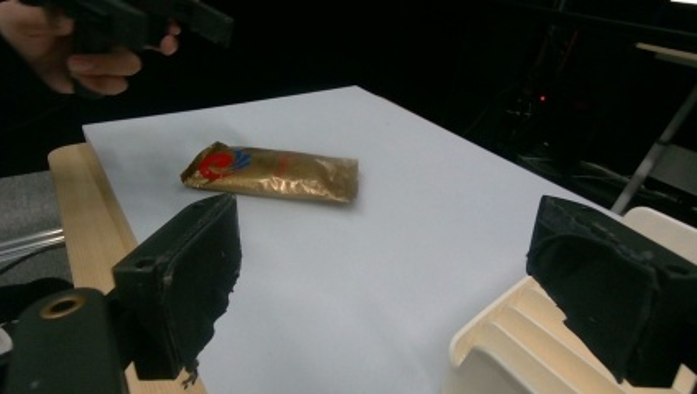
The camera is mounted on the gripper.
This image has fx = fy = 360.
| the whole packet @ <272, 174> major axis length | 19.7 centimeters. |
